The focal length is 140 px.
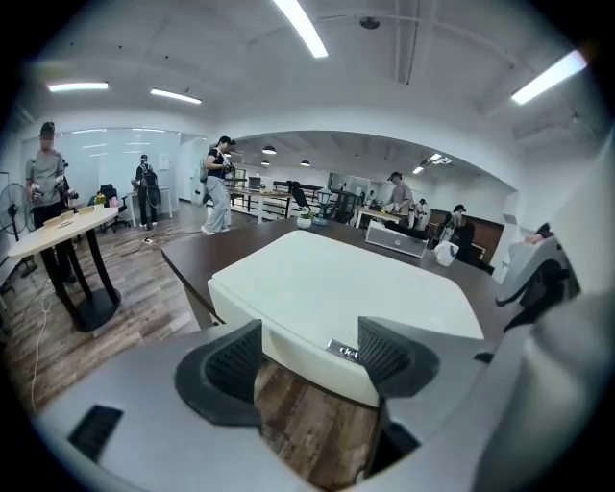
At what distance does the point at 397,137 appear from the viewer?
1963 millimetres

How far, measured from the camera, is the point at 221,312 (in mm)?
154

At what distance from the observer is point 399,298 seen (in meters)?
0.16

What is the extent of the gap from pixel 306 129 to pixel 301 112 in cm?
42.2

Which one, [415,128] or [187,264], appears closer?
[187,264]

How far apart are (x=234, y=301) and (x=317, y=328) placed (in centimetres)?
8.2

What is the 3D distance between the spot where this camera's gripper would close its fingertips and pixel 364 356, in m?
0.05

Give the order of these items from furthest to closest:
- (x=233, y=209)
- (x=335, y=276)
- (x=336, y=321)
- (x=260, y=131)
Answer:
(x=233, y=209) → (x=260, y=131) → (x=335, y=276) → (x=336, y=321)

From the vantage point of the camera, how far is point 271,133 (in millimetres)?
2837

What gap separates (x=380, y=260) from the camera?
0.25 m

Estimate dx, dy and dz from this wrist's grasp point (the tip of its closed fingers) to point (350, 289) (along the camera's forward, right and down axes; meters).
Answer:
(0.057, 0.040, -0.003)

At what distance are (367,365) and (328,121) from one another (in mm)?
3402

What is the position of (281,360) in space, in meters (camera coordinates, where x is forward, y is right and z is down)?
(0.119, -0.029, 0.111)

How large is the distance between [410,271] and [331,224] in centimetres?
59.3

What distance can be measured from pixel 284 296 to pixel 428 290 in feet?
0.69

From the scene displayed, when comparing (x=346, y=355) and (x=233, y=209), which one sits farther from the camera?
(x=233, y=209)

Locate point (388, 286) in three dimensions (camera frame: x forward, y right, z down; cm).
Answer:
(18.2, 10.8, 5.4)

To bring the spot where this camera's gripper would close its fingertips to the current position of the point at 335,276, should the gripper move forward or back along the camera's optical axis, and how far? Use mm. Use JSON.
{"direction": "forward", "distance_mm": 78}

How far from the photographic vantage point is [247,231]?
48.6cm

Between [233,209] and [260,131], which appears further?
[233,209]

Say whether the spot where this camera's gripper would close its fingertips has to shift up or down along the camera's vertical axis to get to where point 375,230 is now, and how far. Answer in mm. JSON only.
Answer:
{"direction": "up", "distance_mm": 124}

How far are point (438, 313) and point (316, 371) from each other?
0.545 ft

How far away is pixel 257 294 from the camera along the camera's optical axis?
137mm

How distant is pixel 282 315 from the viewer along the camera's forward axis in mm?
119

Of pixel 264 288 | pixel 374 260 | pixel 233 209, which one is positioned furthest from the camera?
pixel 233 209

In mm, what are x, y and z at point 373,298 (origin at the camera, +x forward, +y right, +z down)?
(158, 74, 60)

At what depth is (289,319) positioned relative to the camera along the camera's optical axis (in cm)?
11.6
